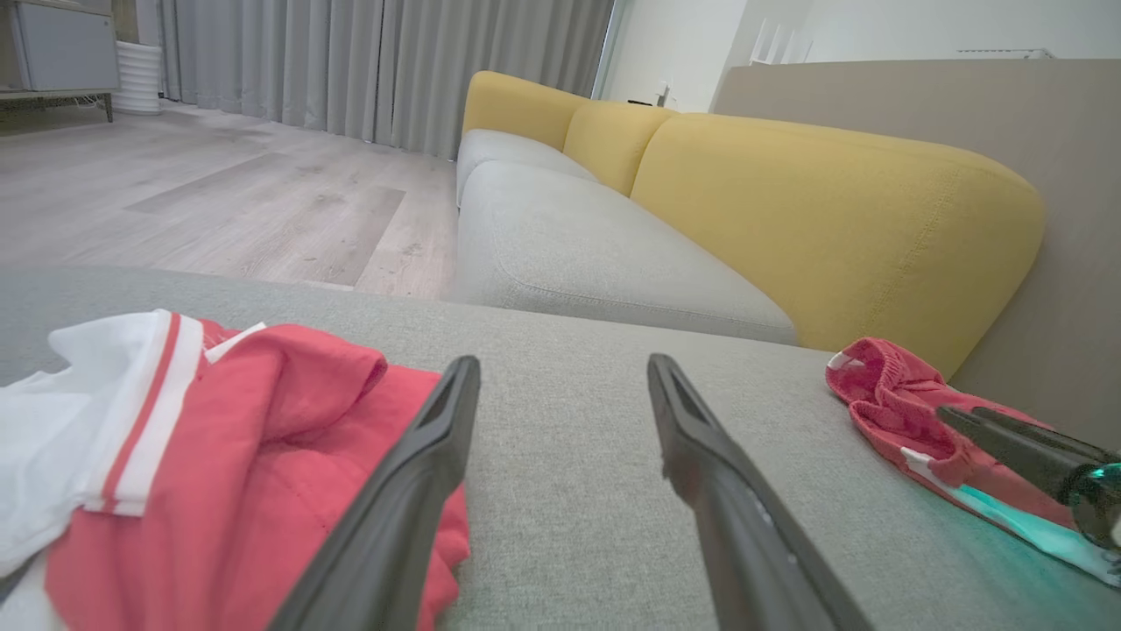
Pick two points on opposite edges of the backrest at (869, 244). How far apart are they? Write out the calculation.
Real size ≈ 110.9 cm
Edges: (631, 193), (1022, 277)
Size in pixels = √((1022 − 631)² + (277 − 193)²) = 400 px
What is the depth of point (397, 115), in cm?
312.5
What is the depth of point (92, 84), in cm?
177.9
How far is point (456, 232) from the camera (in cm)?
176.6
